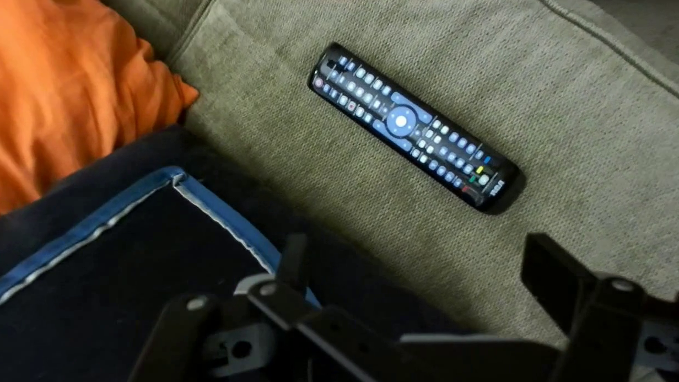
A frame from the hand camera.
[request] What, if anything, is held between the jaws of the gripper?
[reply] Nothing
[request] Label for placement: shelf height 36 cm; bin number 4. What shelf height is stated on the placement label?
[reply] The stated shelf height is 36 cm.
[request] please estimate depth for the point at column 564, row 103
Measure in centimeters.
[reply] 32.0 cm
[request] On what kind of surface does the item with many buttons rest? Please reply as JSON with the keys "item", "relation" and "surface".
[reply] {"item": "remote control", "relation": "on", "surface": "greenish-grey woven fabric"}
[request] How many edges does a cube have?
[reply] Twelve edges
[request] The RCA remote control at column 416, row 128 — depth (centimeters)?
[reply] 33.0 cm
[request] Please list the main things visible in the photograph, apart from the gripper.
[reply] Remote control, orange fabric, dark fabric with blue trim, greenish-grey upholstery
